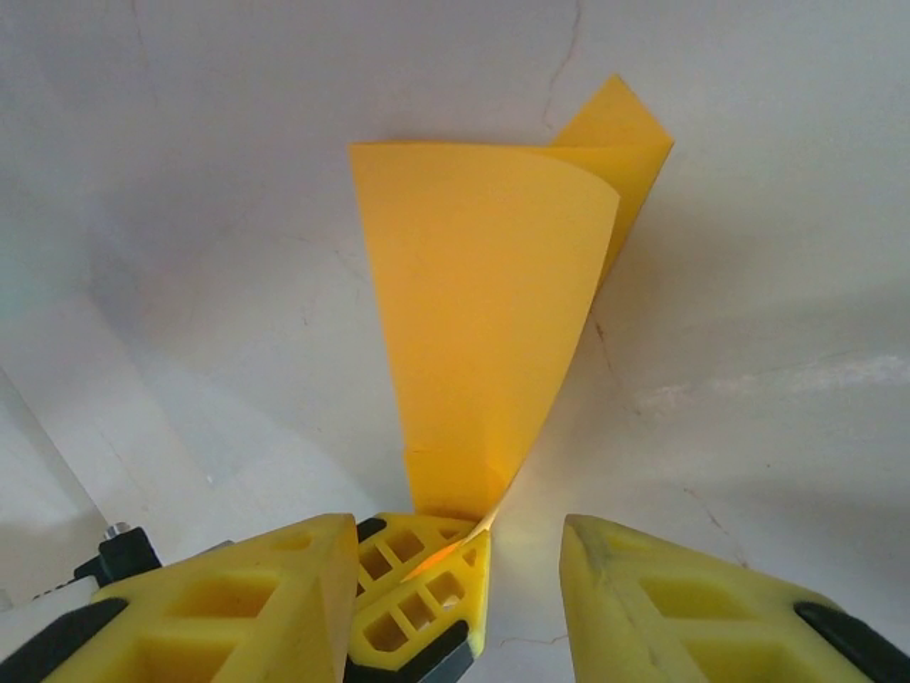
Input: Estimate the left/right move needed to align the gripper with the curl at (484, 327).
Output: 0.3 inches to the right
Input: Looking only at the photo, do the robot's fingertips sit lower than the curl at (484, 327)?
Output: yes
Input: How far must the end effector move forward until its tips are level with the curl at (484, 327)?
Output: 3.0 inches
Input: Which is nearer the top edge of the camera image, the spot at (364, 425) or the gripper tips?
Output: the spot at (364, 425)
